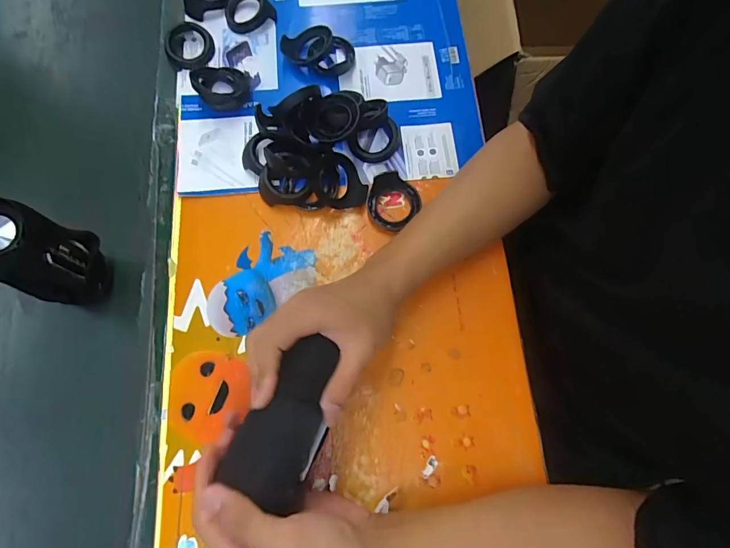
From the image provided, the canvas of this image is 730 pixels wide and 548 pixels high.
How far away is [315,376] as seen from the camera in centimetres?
34.2

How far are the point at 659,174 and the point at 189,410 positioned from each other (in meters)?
0.448

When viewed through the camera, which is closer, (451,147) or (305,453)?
(305,453)

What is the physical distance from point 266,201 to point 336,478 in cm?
30.9

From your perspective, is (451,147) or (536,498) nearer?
(536,498)

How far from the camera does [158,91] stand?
0.534 m

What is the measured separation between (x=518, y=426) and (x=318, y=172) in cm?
34.2

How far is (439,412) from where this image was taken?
0.416 m

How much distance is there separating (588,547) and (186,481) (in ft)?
1.168

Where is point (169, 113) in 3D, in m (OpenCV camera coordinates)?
(-0.250, -0.205, 0.523)

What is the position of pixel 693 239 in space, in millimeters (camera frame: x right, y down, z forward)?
(203, -21, 253)

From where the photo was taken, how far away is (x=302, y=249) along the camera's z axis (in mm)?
466

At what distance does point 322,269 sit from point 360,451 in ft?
0.634

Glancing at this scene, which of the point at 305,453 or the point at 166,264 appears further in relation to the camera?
the point at 166,264

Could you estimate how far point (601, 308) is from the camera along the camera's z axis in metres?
0.353

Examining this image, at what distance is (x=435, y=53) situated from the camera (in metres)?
0.545

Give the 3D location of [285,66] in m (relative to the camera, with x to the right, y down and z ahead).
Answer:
(-0.102, -0.267, 0.529)

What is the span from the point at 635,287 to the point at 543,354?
197mm

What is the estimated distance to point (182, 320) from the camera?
44.1cm

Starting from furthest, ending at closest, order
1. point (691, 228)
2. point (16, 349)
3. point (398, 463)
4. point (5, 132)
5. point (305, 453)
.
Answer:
point (5, 132), point (16, 349), point (398, 463), point (305, 453), point (691, 228)

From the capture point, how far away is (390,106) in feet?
1.713

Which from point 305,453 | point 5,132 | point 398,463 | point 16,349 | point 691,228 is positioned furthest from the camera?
point 5,132

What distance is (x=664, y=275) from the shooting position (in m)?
0.278
